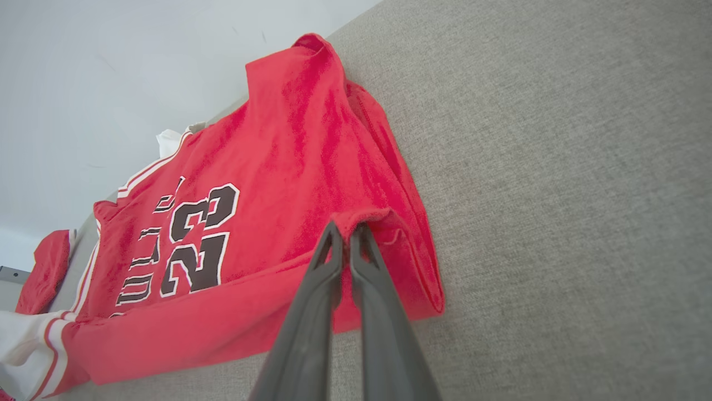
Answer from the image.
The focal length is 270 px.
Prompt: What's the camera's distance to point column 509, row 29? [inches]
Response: 6.8 inches.

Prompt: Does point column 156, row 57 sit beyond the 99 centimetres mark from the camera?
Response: Nope.

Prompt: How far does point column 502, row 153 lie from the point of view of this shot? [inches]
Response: 5.4 inches.

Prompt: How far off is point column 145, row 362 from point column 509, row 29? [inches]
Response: 13.6 inches.

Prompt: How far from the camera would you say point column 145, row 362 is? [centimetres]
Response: 19.6 centimetres.

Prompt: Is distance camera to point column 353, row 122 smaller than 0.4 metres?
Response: Yep.

